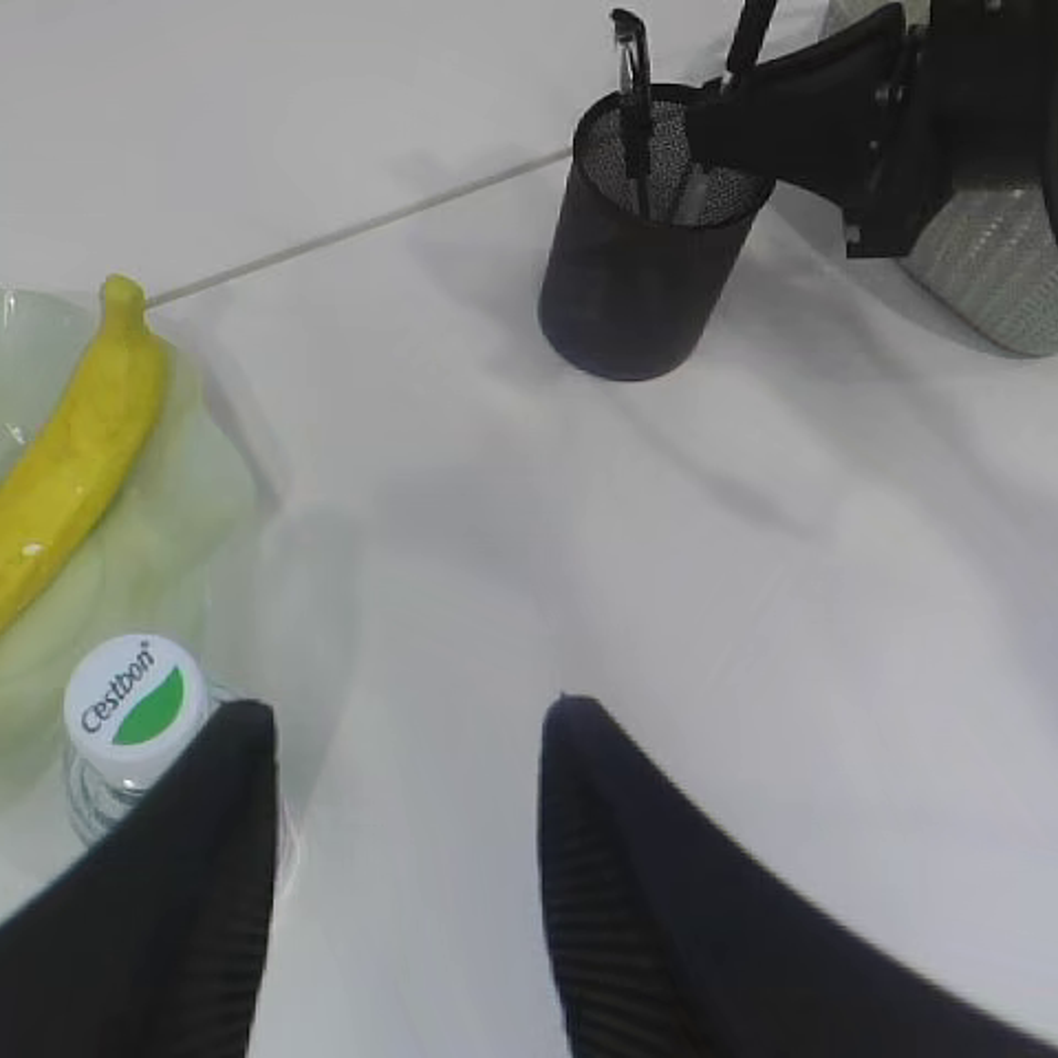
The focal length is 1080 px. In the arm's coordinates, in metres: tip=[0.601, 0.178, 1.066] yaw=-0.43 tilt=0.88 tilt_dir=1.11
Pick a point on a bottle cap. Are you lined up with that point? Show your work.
Bottle cap: pixel (142, 702)
Spot straight below the gripper: (356, 1004)
Gap right in the picture ≈ -0.053 m
Gap up in the picture ≈ 0.047 m
Picture right, in the arm's axes = (cos(yaw), sin(yaw)) = (cos(-0.43), sin(-0.43)) = (0.909, -0.417)
Picture up, in the arm's axes = (-sin(yaw), cos(yaw)) = (0.417, 0.909)
Move = gap right × picture right + gap up × picture up = -0.053 × (0.909, -0.417) + 0.047 × (0.417, 0.909) = (-0.029, 0.065) m
New position = tip + move = (0.601, 0.178) + (-0.029, 0.065) = (0.572, 0.243) m
Distance to move = √((-0.029)² + 0.065²) = 0.071 m
Lined up (within 0.02 m)? 0.071 ≥ 0.02, so no
